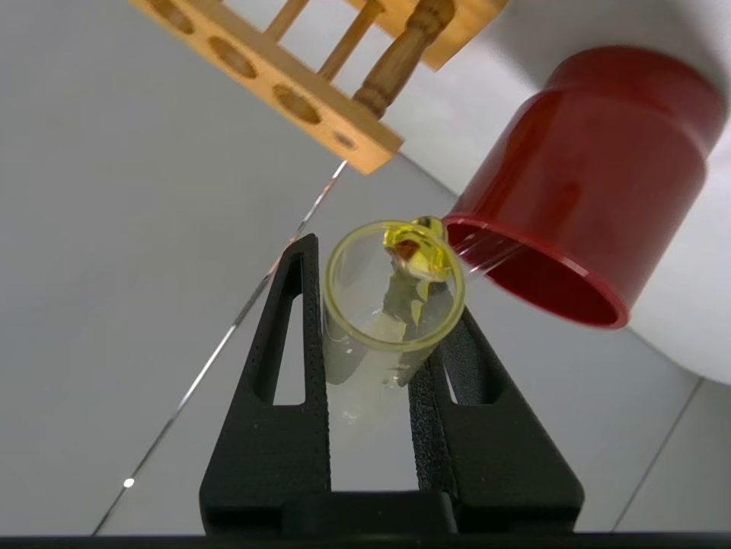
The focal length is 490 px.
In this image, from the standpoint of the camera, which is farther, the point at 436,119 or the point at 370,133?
the point at 436,119

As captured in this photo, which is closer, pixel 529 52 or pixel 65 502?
pixel 529 52

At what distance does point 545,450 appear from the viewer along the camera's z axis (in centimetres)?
7.6

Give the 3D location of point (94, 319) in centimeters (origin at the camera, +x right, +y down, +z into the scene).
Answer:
(-21.5, 3.6, 36.9)

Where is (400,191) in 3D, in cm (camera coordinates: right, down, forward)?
(2.9, -7.2, 42.6)

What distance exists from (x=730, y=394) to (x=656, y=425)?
90mm

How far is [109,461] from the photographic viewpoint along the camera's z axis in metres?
0.382

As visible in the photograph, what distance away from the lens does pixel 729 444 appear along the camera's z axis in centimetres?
53.6

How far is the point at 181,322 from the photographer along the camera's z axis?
38.6 centimetres

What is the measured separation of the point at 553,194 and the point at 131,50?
338 mm

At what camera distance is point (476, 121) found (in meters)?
0.312

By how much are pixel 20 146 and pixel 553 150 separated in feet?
1.206

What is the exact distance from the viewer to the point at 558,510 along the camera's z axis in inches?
2.70

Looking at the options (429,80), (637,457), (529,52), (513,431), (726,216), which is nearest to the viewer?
(513,431)

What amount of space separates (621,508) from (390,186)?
38.9cm

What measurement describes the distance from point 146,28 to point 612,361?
50.5cm

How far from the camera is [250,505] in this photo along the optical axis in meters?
0.066

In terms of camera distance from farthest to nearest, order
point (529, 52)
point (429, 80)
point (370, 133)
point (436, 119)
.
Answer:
point (436, 119), point (429, 80), point (529, 52), point (370, 133)

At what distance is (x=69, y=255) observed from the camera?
36.0 cm

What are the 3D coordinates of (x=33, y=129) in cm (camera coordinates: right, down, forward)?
(-25.1, -11.0, 34.6)

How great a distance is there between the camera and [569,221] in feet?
0.582

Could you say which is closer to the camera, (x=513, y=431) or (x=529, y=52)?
(x=513, y=431)

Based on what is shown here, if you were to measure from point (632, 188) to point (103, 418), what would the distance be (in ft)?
1.282
